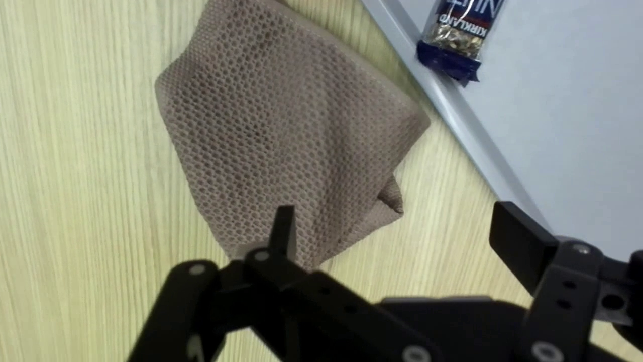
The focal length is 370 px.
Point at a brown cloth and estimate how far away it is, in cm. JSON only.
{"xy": [295, 128], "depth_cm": 23.1}
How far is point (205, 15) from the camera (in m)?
0.243
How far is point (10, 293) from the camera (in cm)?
34.3
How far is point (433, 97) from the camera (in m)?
0.242
